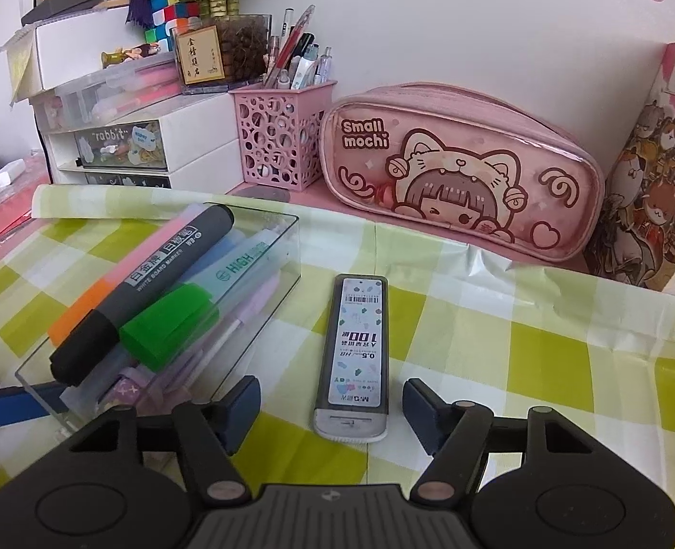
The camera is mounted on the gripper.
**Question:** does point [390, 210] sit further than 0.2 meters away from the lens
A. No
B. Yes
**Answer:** B.

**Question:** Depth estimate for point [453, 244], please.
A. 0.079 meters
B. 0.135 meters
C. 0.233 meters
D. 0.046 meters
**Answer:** C.

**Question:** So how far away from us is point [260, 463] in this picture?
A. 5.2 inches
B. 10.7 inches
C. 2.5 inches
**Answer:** A.

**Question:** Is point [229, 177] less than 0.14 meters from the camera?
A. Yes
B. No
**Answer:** B.

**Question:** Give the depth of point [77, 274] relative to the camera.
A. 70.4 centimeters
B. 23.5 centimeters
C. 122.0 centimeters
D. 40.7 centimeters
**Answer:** B.

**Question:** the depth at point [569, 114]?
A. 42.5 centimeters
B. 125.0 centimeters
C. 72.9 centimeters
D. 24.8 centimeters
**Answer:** D.

